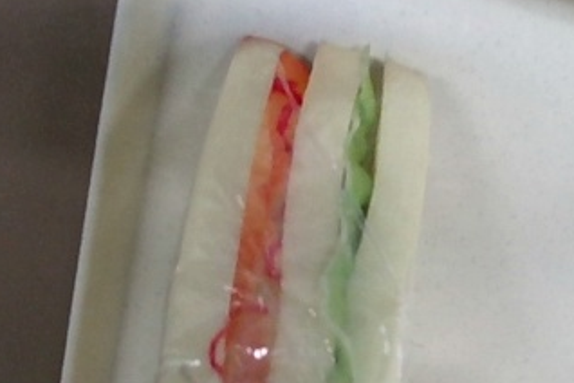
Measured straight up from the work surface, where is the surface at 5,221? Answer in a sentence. Measured up from the work surface, the surface at 5,221 is at 0.000 m.
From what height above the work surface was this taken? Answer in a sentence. The lens's height over the work surface is 0.188 m.
